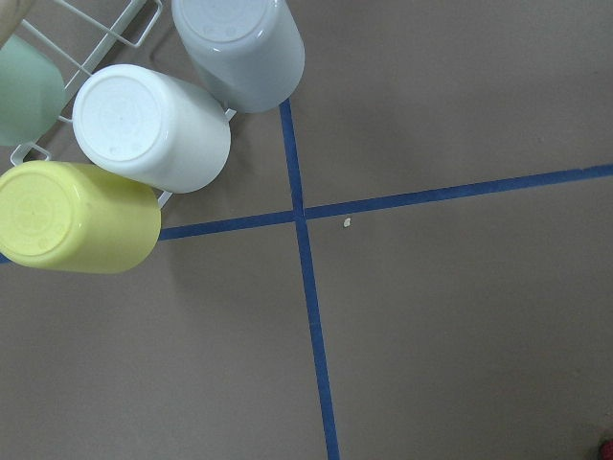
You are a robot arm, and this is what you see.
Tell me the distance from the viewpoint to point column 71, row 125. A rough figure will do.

16 inches.

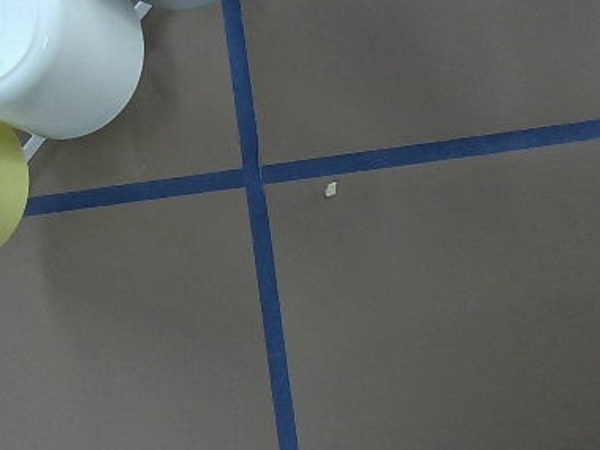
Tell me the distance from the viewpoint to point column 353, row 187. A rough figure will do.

15 inches.

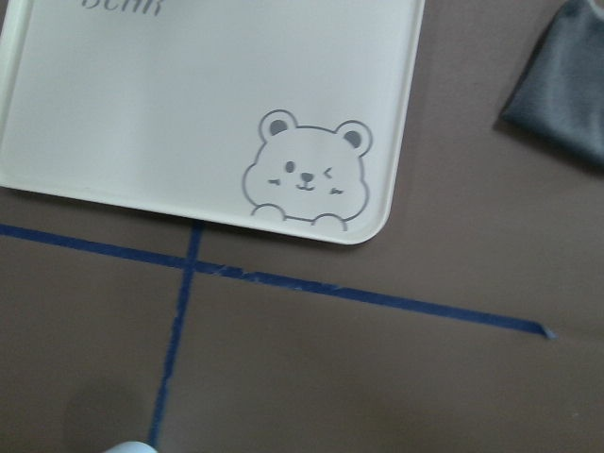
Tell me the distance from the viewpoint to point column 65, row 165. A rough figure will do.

16 inches.

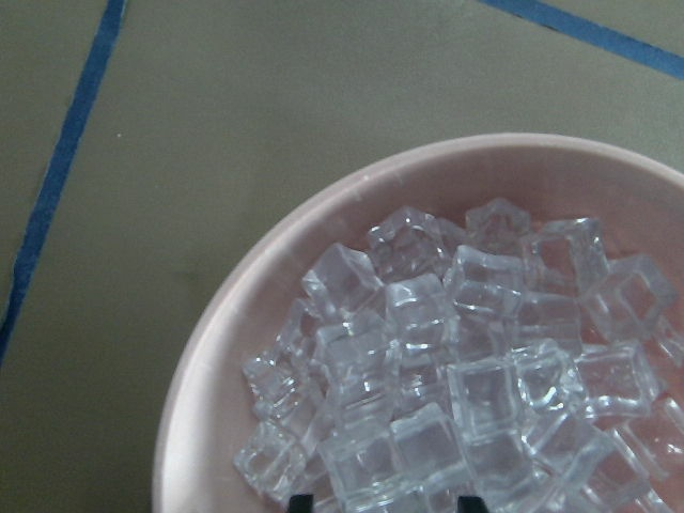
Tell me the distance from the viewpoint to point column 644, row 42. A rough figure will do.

9 inches.

